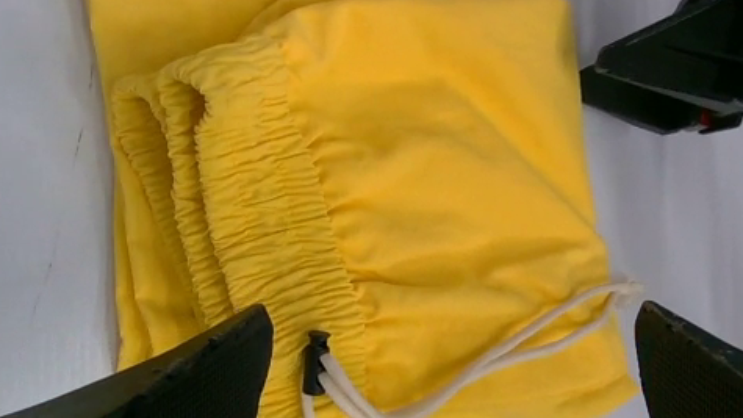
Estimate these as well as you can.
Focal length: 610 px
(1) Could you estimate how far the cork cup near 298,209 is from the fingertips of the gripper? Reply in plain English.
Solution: I can't answer that: there isn't a cork cup in the photo.
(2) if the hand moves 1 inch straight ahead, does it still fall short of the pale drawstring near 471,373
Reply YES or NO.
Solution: YES
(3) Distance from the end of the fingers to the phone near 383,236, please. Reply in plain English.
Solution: I don't see the phone anywhere in the frame.
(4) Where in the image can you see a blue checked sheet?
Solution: This image doesn't seem to have a blue checked sheet in it.
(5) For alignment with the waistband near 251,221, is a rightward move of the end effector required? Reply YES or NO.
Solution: NO
